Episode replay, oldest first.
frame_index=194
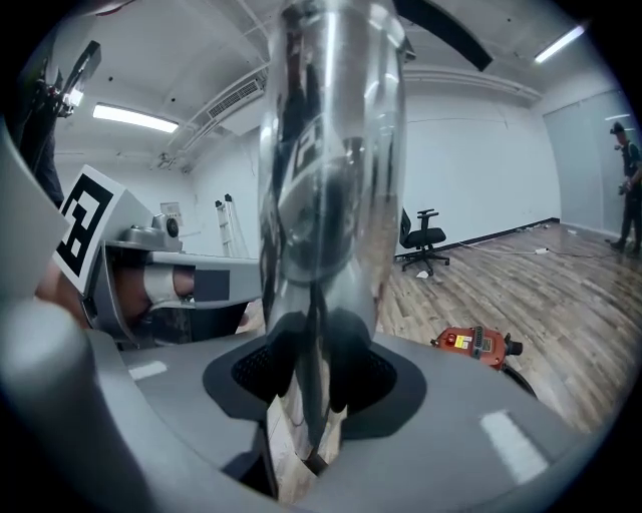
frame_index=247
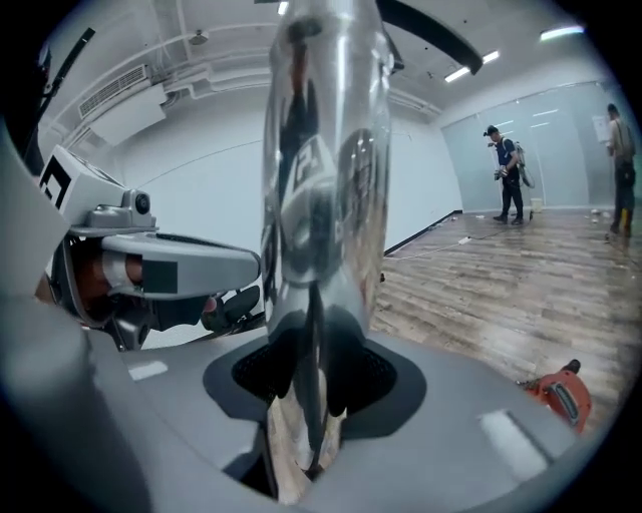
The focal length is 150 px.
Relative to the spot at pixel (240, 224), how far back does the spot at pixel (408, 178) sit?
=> 0.95 metres
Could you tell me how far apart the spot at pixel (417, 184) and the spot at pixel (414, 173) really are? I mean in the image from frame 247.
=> 0.24 metres
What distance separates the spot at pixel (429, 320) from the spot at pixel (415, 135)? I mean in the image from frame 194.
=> 2.59 metres
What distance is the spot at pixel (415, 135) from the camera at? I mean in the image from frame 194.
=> 1.81 metres
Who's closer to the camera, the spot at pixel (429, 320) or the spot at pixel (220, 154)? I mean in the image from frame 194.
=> The spot at pixel (429, 320)
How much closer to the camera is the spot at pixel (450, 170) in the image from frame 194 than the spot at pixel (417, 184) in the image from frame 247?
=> 0.92 metres
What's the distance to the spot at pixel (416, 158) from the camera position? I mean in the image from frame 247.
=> 2.70 metres
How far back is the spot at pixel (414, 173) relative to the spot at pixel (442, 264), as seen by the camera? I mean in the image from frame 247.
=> 1.13 metres
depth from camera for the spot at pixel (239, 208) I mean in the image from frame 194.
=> 2.69 metres
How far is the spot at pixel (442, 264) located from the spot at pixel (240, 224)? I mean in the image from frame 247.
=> 2.50 metres
